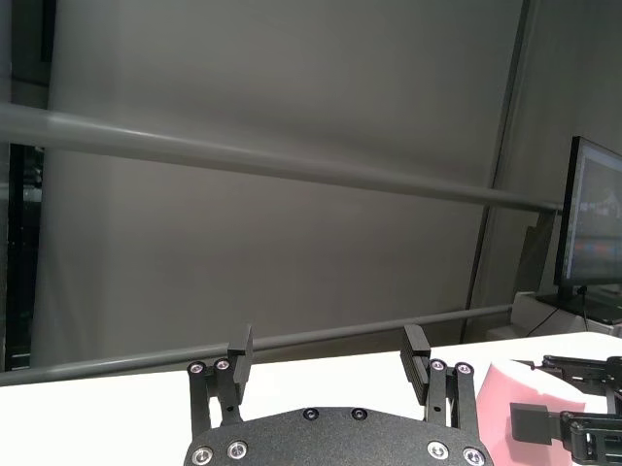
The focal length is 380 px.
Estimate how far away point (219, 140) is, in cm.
80.9
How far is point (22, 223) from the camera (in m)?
0.674
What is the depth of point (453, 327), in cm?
140.3
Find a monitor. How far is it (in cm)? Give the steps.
Position in the image: (590, 235)
Opposite edges: (588, 141), (588, 283)
Size in the image = 283 - 141 = 142 px
Actual size: about 37.1 cm
Depth = focal length * actual size / size in the image = 380 * 37.1 / 142 = 99.3 cm
